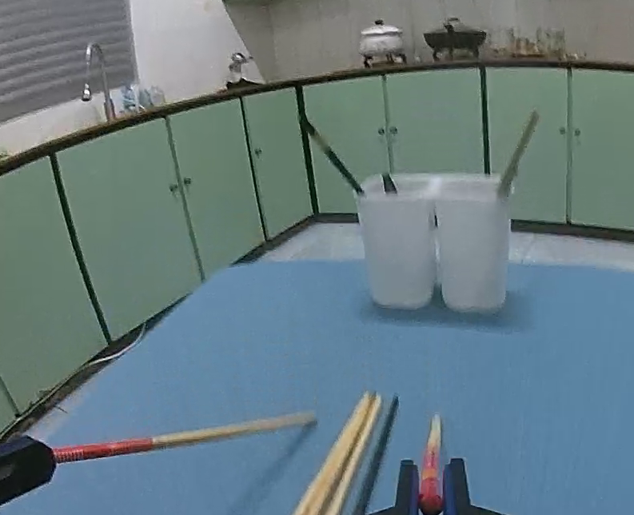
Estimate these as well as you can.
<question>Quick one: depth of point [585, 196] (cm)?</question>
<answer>About 187.1 cm</answer>
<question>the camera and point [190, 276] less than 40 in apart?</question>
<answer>No</answer>
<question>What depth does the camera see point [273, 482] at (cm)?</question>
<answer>About 30.8 cm</answer>
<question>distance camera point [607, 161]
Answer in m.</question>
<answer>About 1.763 m</answer>
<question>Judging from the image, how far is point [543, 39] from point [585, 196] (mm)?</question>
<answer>About 728 mm</answer>
